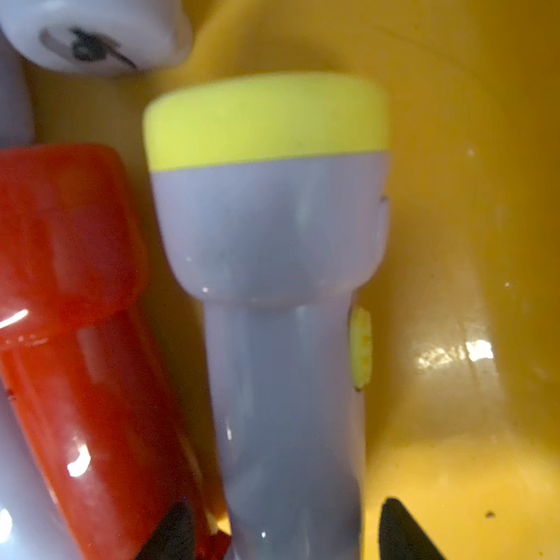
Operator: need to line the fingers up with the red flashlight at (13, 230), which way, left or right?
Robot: left
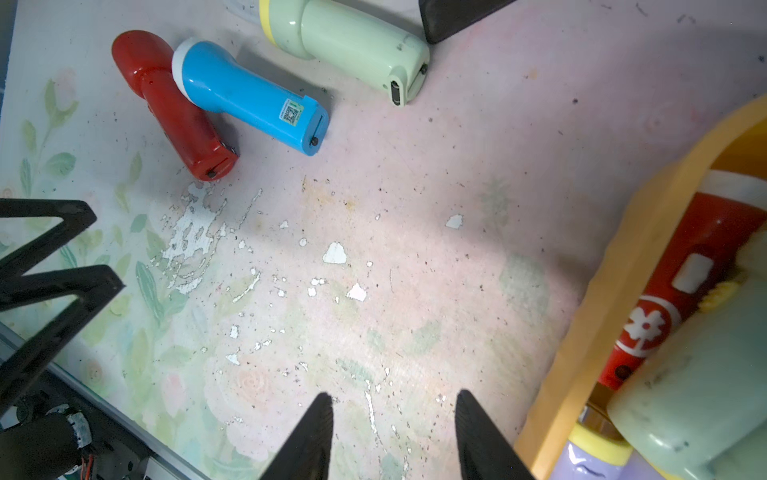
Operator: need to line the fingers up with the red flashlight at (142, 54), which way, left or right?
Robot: left
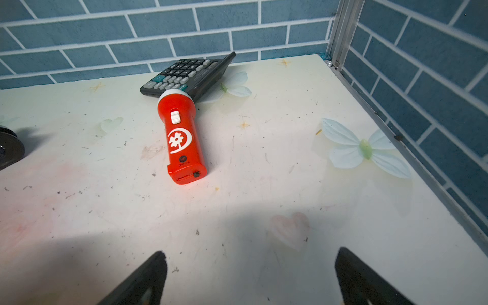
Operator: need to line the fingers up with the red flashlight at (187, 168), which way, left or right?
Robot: left
